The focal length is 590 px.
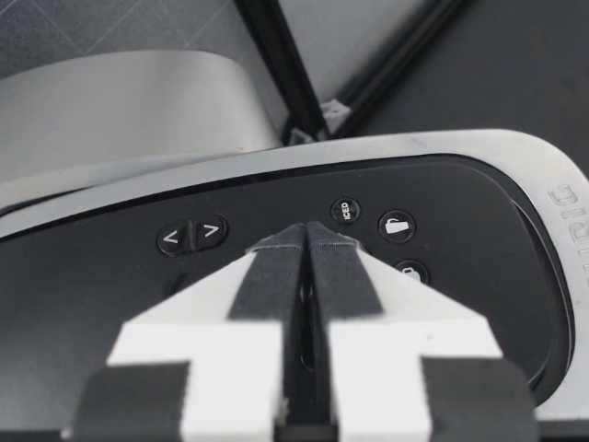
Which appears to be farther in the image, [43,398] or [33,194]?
[33,194]

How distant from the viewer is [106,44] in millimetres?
307

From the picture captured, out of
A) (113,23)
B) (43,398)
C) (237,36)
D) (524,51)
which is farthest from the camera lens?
(524,51)

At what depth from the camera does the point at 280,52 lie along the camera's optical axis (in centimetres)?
38.5

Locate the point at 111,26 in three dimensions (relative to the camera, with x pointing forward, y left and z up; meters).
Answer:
(0.302, 0.104, 0.099)

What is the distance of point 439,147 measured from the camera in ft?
0.574

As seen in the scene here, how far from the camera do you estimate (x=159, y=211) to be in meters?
0.172

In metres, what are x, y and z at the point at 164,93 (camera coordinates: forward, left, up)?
(0.208, 0.053, 0.044)

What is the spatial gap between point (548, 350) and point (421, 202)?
5.1cm

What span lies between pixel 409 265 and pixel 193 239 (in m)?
0.061

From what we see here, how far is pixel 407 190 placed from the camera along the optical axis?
0.168 meters

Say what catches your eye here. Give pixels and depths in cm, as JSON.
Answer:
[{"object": "black button panel", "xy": [111, 277], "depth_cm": 16.6}]

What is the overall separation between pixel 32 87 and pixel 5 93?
0.43 inches

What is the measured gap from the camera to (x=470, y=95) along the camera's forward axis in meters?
0.500

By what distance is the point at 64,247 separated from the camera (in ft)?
0.566

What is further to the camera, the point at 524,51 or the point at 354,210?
the point at 524,51

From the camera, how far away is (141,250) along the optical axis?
16.8 cm
